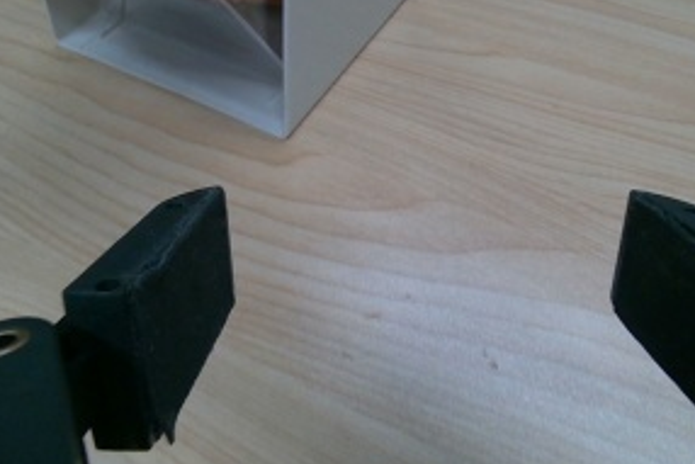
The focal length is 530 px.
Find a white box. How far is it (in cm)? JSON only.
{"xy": [222, 74], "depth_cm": 24.8}
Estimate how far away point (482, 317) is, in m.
0.181
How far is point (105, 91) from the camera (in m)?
0.243
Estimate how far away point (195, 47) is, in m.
0.260
